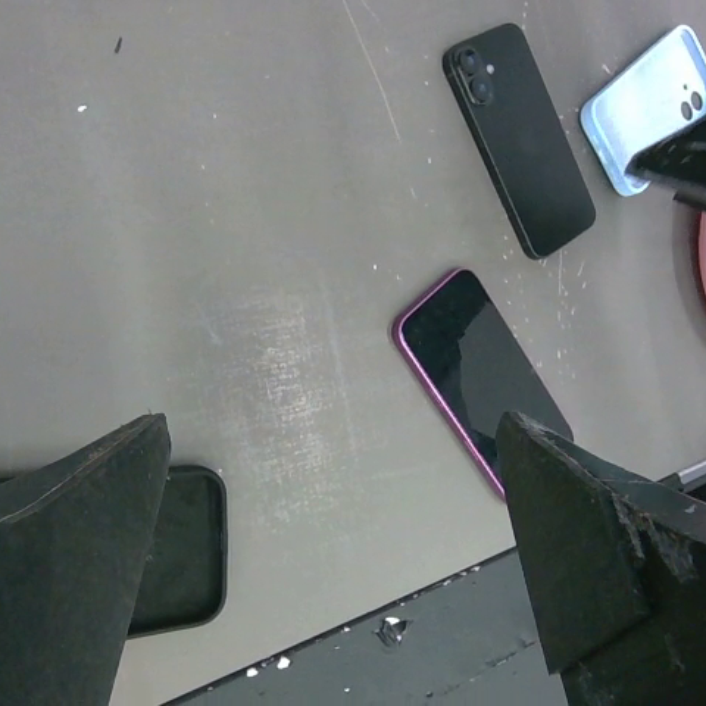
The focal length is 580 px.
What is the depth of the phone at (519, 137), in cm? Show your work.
Physical size ≈ 14.6 cm
Edges: (476, 35), (565, 243)
Size in pixels = √((565 − 476)² + (243 − 35)²) = 226 px
Distance = focal length × physical size ÷ size in pixels = 580 × 14.6 ÷ 226 = 37.5 cm
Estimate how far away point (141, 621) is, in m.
0.27
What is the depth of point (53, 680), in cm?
9.0
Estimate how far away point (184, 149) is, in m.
0.28
